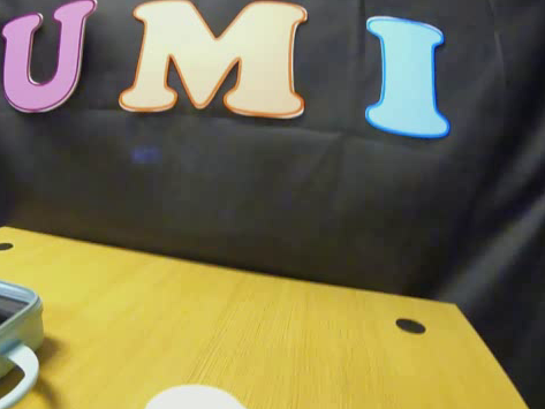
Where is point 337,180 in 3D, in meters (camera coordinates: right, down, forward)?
(0.135, -0.060, 0.762)

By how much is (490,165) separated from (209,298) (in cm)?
70.6

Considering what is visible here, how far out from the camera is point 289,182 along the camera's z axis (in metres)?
0.764

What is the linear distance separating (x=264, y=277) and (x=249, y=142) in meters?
0.321

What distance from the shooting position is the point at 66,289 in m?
0.548

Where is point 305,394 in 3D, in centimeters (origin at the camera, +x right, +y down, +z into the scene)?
(4.8, 25.6, 38.9)

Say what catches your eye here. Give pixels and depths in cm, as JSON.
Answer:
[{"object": "wooden table", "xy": [264, 336], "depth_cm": 51.7}]

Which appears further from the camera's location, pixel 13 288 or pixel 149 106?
pixel 149 106

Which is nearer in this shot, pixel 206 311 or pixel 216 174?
pixel 206 311

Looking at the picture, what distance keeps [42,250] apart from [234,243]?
438 mm

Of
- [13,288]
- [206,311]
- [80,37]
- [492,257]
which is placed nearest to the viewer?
[13,288]

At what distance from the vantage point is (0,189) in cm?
77.6

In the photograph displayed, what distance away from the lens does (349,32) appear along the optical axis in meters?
0.721

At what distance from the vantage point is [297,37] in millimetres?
720

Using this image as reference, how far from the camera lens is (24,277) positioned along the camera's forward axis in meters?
0.558

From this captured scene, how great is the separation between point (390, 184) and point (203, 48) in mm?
507

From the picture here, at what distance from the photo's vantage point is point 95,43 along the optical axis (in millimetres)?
712

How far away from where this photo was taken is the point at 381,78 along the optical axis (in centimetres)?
73.2
